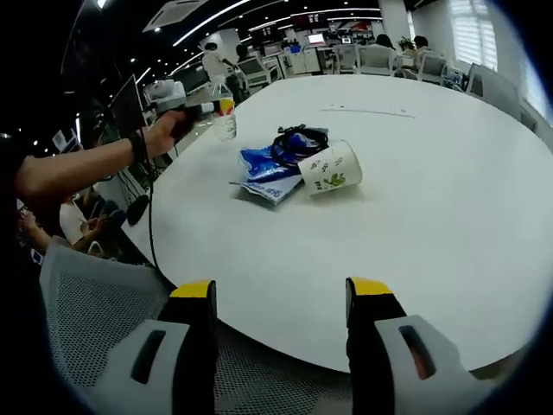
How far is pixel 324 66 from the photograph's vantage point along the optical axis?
3271 millimetres

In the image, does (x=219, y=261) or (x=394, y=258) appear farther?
(x=219, y=261)

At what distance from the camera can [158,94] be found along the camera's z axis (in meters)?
0.258

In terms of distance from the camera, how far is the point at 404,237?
7.47 inches

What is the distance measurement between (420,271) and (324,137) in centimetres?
27.5

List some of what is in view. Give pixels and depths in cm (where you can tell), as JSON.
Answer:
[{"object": "thin white strip", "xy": [367, 111], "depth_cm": 43.1}, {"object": "blue packet", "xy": [264, 172], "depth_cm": 31.4}, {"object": "black cable coil", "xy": [295, 143]}, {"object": "tipped paper cup", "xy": [329, 167], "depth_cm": 23.5}]

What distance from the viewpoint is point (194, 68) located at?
3.955 metres

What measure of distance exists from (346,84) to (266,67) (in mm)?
2408

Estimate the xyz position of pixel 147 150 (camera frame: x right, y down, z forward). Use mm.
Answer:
(-268, -108, 287)

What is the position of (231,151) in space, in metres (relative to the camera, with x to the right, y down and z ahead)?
(-0.128, -0.139, 0.454)

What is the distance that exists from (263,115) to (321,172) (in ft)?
1.459

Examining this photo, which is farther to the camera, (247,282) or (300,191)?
(300,191)

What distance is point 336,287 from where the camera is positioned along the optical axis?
18.0 cm

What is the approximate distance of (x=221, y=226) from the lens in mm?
286

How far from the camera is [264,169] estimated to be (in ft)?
1.051

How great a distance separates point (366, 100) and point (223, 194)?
1.742ft

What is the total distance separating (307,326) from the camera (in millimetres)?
160

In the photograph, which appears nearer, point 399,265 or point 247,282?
point 399,265
